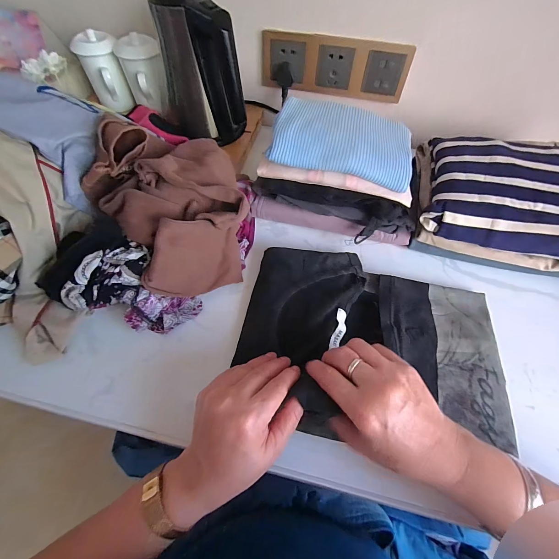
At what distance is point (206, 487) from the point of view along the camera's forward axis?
229mm

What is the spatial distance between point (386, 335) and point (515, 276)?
247mm

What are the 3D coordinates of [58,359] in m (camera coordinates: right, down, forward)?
(-0.255, 0.093, 0.328)

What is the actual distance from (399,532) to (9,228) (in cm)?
58.9

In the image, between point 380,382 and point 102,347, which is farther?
point 102,347

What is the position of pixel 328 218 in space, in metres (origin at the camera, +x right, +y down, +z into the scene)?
(0.074, -0.091, 0.425)

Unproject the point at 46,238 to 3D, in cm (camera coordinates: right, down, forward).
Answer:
(-28.7, -5.0, 35.1)

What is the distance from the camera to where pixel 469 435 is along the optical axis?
0.782ft

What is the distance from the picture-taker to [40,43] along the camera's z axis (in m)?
0.549

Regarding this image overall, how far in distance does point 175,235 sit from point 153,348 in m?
0.137

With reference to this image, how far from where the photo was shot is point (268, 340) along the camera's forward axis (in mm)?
336

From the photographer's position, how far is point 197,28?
0.388 metres

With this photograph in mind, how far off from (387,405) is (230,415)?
0.406ft

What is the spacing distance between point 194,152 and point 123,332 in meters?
0.252

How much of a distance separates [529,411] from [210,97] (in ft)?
2.036

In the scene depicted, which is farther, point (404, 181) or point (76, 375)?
point (404, 181)

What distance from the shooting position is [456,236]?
378mm

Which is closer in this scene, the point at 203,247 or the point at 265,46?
the point at 203,247

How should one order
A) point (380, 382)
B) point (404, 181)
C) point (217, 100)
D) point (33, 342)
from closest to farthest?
point (380, 382)
point (33, 342)
point (404, 181)
point (217, 100)

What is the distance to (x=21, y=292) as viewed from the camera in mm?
344

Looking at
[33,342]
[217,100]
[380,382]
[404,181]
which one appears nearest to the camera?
[380,382]

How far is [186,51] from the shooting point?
0.442 m

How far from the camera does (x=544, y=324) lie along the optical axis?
0.378 meters
